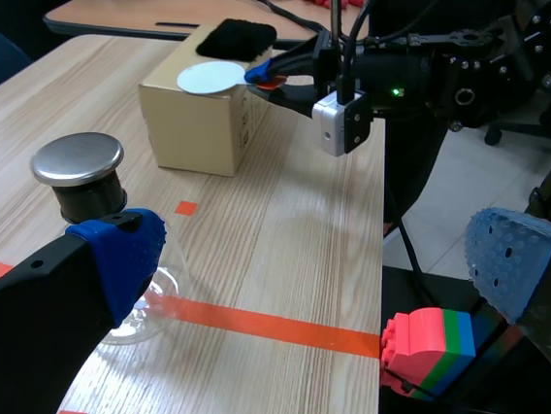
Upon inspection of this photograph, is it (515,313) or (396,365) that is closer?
(515,313)

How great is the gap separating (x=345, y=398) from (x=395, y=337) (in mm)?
57

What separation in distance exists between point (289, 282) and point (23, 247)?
258 mm

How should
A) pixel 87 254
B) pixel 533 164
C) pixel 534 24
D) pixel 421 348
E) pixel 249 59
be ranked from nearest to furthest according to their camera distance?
1. pixel 87 254
2. pixel 421 348
3. pixel 534 24
4. pixel 249 59
5. pixel 533 164

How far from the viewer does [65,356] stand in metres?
0.077

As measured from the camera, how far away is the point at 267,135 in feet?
1.655

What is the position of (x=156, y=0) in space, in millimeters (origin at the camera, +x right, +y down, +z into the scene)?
(-277, -481, 892)

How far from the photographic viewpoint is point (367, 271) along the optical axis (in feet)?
1.145

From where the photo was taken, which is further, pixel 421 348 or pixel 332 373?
pixel 332 373

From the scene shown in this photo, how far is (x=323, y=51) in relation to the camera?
0.312m

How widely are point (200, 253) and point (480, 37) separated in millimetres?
312

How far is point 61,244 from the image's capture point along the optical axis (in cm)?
8.3

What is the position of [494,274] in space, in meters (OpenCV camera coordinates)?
(0.055, 0.017, 0.093)

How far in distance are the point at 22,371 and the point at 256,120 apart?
1.491 ft

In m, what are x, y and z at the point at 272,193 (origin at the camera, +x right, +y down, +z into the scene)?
(-0.004, -0.014, 0.424)

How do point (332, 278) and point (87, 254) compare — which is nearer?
point (87, 254)

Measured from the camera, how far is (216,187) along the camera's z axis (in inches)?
17.04

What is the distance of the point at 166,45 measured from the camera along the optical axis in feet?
2.339

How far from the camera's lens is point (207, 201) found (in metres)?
0.416

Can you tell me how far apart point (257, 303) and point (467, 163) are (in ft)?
5.469

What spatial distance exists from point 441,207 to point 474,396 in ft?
4.477

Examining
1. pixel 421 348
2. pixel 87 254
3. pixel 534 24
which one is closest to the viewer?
pixel 87 254

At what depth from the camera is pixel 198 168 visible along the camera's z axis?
0.445m
